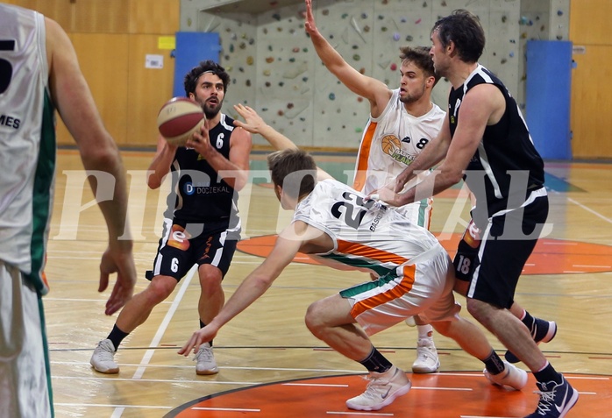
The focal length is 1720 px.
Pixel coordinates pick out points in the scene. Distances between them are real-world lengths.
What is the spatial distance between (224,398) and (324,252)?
90 centimetres

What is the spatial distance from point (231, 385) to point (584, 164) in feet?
98.0

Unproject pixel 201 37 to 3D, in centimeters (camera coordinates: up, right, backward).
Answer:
(399, -243, -3987)

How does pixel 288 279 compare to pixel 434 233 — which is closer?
pixel 288 279

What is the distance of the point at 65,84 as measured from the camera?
4.24 meters

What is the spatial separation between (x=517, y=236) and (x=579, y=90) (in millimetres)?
32636

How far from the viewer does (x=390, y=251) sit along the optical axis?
884cm

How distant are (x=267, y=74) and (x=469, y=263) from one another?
32.6 meters

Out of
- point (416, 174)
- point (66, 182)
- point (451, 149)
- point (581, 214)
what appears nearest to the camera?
point (451, 149)

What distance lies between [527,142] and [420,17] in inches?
1281

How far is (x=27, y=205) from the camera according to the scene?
172 inches

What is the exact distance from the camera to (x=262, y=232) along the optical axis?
65.3 ft

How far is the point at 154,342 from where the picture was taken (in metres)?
10.9

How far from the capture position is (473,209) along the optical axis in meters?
9.23

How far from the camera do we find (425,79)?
11078 mm

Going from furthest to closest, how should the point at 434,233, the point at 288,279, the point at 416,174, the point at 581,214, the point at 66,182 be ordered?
the point at 66,182, the point at 581,214, the point at 434,233, the point at 288,279, the point at 416,174

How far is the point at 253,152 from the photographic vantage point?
39.5 m

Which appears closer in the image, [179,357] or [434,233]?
[179,357]

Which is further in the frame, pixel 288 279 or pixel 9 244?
pixel 288 279

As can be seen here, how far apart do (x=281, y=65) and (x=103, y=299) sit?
28.8m

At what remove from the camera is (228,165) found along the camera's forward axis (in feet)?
32.1

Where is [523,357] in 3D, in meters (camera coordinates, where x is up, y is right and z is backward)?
(-0.72, 1.05, -8.27)

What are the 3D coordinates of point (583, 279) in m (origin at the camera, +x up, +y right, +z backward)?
(-0.62, 2.42, -14.97)
